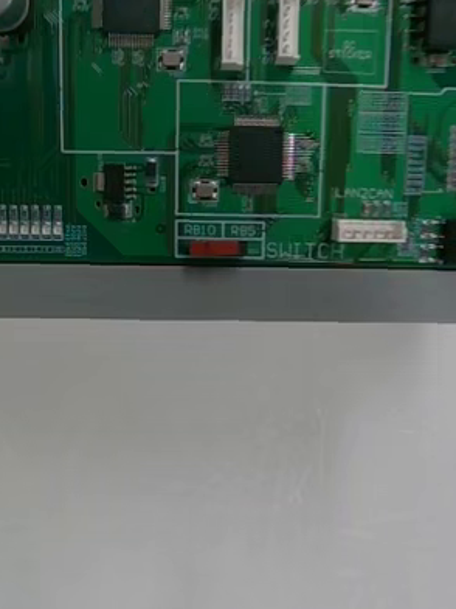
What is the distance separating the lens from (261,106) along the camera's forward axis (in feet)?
0.359

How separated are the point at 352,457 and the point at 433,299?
0.168 m

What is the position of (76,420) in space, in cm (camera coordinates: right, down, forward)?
(-6.5, 5.0, 26.1)

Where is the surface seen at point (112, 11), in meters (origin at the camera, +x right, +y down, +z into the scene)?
(-0.020, -0.050, 0.104)

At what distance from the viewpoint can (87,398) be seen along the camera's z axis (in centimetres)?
26.0

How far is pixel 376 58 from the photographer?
10.9 centimetres

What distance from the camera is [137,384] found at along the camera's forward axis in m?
0.260

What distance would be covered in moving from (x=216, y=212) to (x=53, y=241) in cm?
3.0

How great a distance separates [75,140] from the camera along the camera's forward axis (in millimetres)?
108

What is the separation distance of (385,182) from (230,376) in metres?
0.160

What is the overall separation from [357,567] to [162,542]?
8.9 centimetres

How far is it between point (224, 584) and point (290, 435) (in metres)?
0.075

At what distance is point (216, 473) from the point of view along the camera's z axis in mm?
267

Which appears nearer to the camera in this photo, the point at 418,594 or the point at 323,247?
the point at 323,247

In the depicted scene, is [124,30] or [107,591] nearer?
[124,30]

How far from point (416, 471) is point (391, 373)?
47 millimetres

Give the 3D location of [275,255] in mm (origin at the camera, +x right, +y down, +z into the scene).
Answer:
(9, -9, 114)

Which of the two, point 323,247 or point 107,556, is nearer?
point 323,247

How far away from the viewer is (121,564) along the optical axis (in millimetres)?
270

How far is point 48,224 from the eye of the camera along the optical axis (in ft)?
0.362

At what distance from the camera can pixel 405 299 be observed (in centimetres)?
11.7
